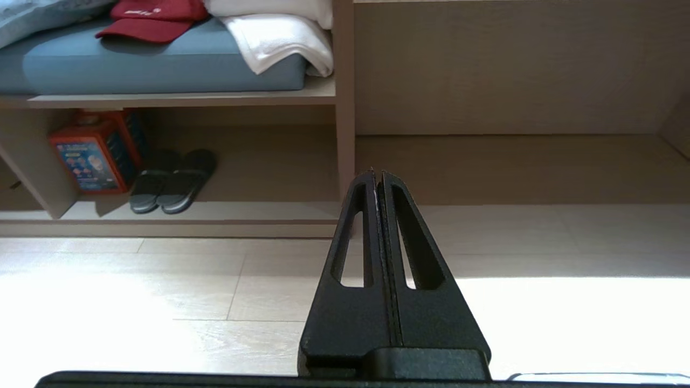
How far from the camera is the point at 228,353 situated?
0.762m

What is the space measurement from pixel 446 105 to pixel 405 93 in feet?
0.527

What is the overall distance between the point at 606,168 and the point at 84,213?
5.409 ft

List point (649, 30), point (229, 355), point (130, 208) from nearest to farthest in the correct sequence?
point (229, 355) → point (130, 208) → point (649, 30)

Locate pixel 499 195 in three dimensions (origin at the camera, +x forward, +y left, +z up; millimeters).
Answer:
(1104, -490, 5)

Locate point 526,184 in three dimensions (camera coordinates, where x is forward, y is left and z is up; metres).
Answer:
(1.138, -0.594, 0.044)

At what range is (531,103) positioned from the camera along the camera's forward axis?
1262 millimetres

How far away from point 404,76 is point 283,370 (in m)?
0.981

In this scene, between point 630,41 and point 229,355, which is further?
point 630,41

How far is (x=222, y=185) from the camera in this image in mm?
1065

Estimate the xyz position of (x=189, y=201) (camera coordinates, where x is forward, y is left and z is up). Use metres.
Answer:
(1.001, 0.444, -0.011)

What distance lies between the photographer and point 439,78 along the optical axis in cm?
121.8

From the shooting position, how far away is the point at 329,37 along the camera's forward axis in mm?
796

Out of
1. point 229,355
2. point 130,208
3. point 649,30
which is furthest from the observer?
point 649,30

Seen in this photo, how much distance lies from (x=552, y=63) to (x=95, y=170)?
1.466 m

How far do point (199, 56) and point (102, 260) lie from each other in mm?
646

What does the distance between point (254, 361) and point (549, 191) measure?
99.0 centimetres

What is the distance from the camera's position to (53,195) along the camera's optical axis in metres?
0.954

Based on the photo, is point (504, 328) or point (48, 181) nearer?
point (504, 328)

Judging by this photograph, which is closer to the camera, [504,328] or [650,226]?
[504,328]

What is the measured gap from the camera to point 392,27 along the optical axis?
1.117m

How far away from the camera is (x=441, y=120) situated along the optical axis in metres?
1.320

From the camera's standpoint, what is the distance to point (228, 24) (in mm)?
718
